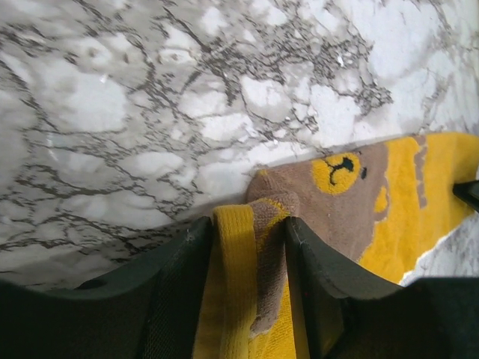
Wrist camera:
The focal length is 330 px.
Operator: How much more forward travel do the fingers need to be level with the towel at [370, 196]? Use a full sentence.
Robot: The gripper's remaining advance to be level with the towel at [370, 196] is 2.9in.
Operator: Left of the end effector or right of it, where's the towel at [370, 196]? Use a full sentence.
Robot: In this image, the towel at [370, 196] sits on the gripper's right.
